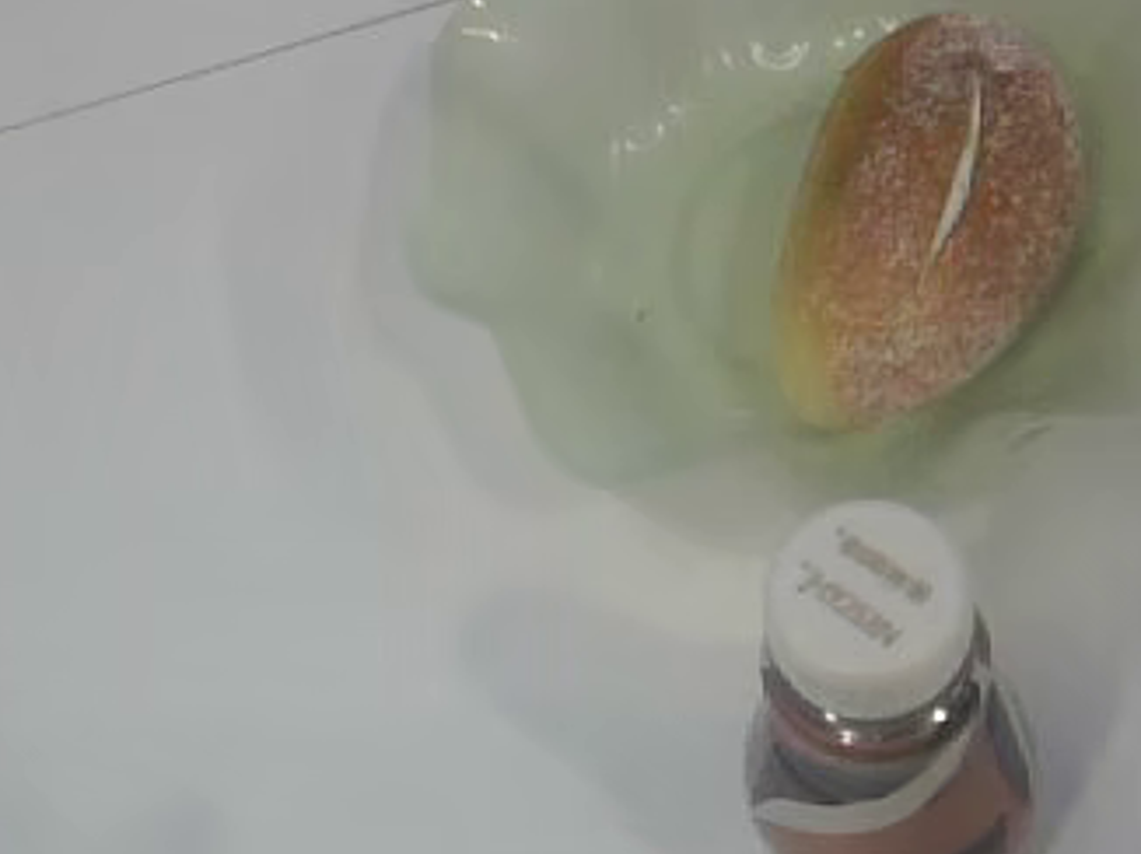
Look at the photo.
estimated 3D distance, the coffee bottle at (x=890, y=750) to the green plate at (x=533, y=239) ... 22.8 cm
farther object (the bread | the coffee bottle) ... the bread
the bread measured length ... 10.2 cm
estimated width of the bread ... 6.6 cm
